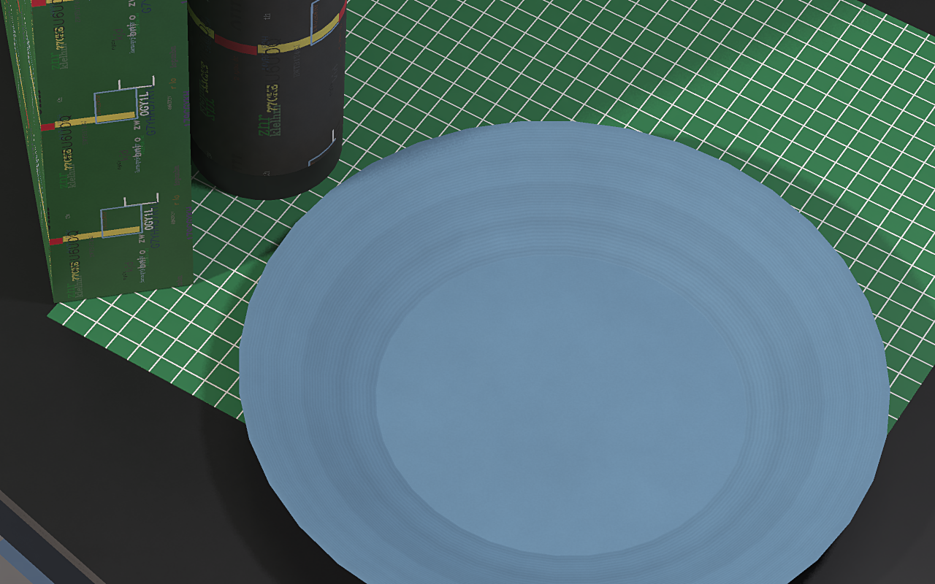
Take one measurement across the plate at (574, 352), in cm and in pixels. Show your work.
True span ≈ 23.9 cm
Endpoints: (239, 352), (884, 352)
Span in pixels = 884 - 239 = 645 px
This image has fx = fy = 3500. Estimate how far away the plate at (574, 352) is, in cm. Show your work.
Depth = focal length · true span / span in pixels = 3500 · 23.9 / 645 = 129.7 cm
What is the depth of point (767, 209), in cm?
134.2
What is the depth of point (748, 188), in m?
1.346
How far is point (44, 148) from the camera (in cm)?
125.3
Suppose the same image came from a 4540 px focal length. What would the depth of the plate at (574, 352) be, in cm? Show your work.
Depth = focal length · true span / span in pixels = 4540 · 23.9 / 645 = 168.2 cm
